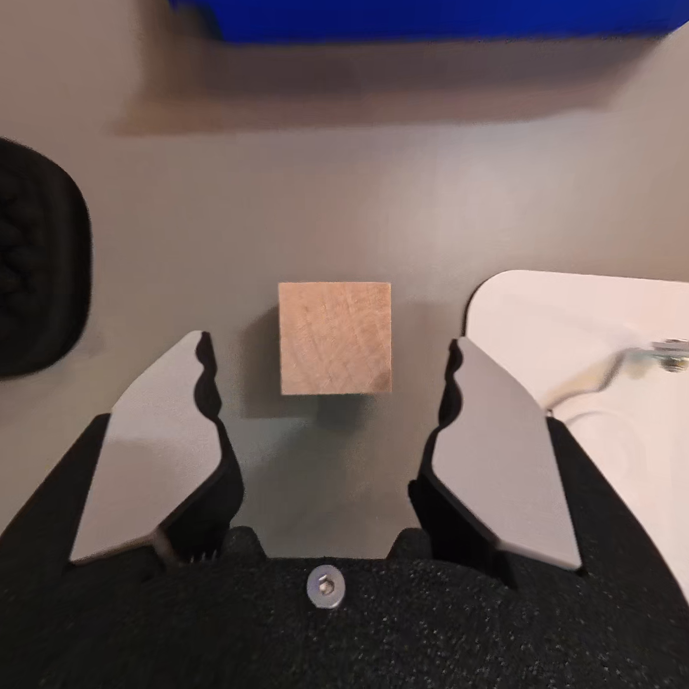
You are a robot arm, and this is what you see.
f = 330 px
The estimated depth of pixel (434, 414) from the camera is 20.7 cm.
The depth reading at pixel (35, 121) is 18.0 cm.
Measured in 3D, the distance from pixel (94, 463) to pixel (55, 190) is 17.4 cm.
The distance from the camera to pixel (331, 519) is 20.0 cm.
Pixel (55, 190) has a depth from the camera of 16.9 cm.
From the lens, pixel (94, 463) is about 6.8 cm away.
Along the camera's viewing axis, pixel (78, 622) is 4.5 cm out.
